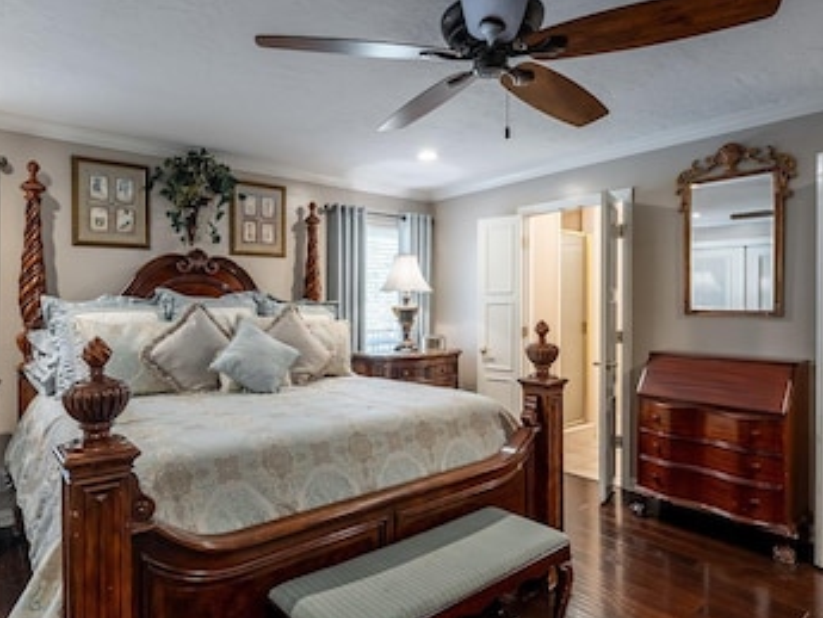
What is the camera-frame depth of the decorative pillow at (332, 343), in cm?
361.9
